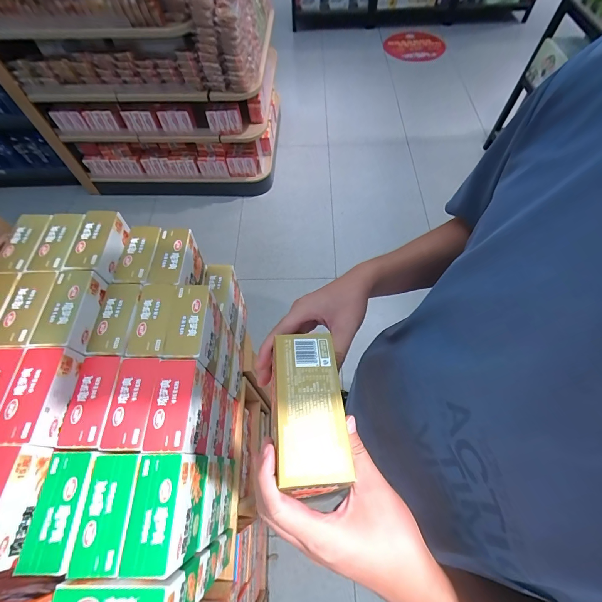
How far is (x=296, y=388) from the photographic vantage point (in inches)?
10.86

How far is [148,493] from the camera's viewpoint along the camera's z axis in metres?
0.409

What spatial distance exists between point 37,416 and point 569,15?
2565 millimetres

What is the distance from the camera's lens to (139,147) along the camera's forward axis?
1.890 metres

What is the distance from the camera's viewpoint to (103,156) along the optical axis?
1.952 metres

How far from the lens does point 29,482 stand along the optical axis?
0.409m

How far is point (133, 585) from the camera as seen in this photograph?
36.7 cm

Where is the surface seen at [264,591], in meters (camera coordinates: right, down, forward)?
(-0.126, 1.009, 1.067)

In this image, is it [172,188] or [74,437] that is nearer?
[74,437]

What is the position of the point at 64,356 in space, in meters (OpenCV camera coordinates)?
(-0.361, 0.084, 0.470)

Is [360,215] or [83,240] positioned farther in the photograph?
[360,215]

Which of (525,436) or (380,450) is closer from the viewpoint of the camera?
(525,436)

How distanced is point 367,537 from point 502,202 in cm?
29.2

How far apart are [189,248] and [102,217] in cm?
16.6

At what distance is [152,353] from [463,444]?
45.2 centimetres

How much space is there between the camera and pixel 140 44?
1415 mm

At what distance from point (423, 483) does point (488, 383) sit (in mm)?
156

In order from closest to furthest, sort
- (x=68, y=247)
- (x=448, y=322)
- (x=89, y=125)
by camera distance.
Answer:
(x=448, y=322)
(x=68, y=247)
(x=89, y=125)

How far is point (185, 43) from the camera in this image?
1372 mm

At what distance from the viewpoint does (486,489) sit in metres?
0.236

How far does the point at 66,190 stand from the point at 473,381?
2876mm

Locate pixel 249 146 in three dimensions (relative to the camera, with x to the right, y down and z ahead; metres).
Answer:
(-0.318, -0.946, 1.886)

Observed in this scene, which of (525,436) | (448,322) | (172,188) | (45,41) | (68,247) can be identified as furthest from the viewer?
(172,188)
